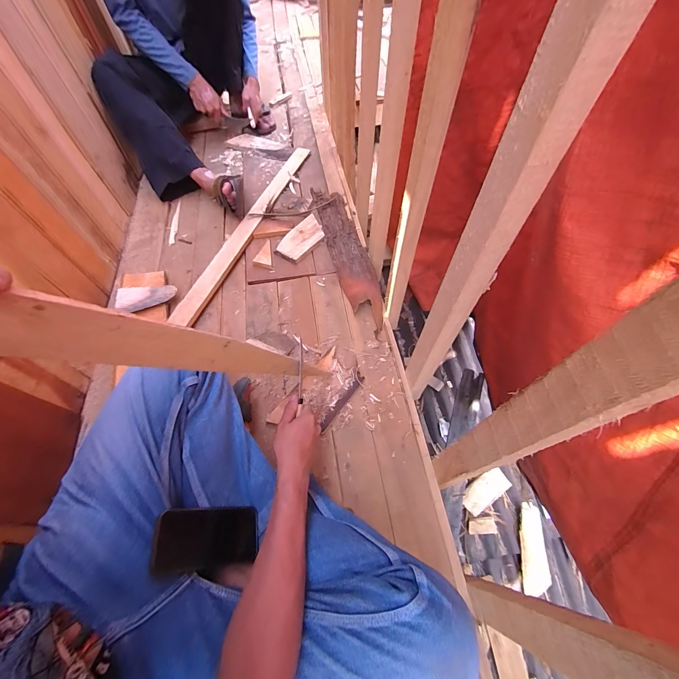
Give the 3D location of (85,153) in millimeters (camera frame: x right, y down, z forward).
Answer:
(-691, -506, 866)

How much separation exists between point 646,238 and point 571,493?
0.367 meters

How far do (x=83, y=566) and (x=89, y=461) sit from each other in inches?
4.96

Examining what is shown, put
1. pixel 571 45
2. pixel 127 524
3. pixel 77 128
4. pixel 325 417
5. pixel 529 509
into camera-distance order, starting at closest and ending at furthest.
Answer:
pixel 571 45
pixel 127 524
pixel 325 417
pixel 77 128
pixel 529 509

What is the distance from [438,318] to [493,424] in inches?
7.26

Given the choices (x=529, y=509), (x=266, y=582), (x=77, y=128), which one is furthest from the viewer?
(x=529, y=509)

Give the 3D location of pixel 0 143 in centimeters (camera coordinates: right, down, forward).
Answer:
(-66.5, -38.5, 62.8)

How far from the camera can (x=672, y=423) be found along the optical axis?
0.961ft

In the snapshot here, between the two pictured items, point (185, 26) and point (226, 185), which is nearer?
point (226, 185)

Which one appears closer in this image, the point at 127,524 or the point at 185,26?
the point at 127,524

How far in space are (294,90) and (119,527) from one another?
1.758m

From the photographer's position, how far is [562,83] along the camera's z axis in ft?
0.721

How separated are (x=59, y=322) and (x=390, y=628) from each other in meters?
0.434

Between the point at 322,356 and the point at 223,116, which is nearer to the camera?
the point at 322,356

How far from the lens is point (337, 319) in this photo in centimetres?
80.8

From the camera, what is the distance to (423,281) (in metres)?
1.337

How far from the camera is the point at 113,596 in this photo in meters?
0.356

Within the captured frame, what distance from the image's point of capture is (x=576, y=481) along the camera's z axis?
0.433m

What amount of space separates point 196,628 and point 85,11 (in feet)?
5.443

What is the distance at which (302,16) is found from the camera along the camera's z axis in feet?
6.778

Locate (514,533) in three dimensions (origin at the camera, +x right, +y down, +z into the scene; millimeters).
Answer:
(615, 680, 1068)

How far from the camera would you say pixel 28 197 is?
66.6 cm

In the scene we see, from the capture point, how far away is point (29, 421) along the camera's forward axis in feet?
1.904
